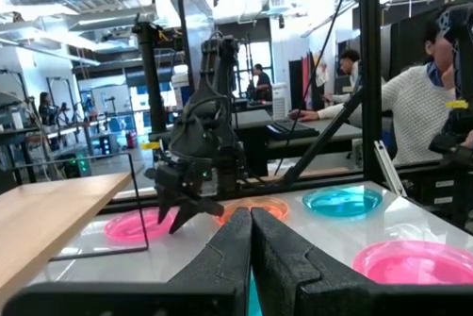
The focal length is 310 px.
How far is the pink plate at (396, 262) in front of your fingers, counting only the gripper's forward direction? 24.1 centimeters along the approach axis.
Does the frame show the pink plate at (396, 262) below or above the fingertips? The pink plate at (396, 262) appears below the fingertips in the frame.
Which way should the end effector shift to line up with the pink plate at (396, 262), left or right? Right, no doubt.
